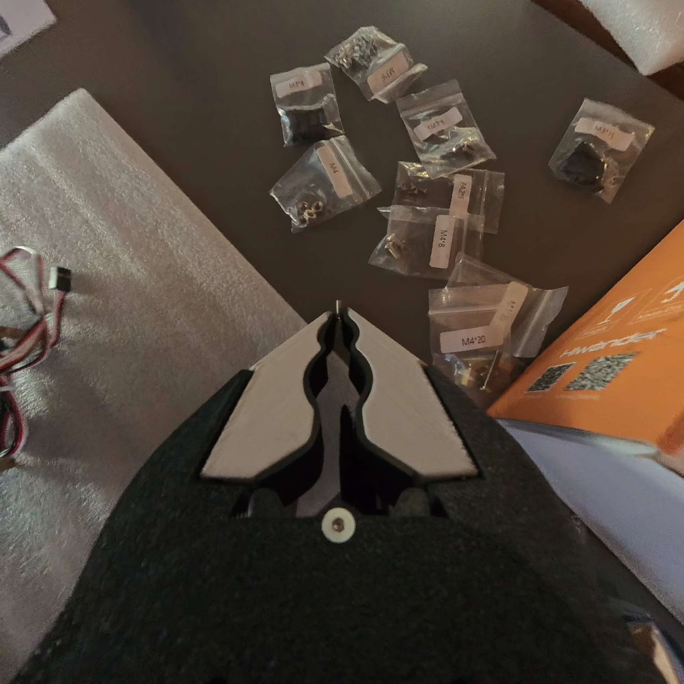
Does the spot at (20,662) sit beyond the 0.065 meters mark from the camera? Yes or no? yes
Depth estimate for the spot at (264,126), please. approximately 0.188 meters
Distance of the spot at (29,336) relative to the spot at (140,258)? approximately 0.069 meters
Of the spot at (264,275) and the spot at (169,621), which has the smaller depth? the spot at (169,621)
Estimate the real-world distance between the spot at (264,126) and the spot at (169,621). approximately 0.235 meters
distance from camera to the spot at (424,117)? approximately 0.180 meters
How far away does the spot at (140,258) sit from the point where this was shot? approximately 0.174 meters
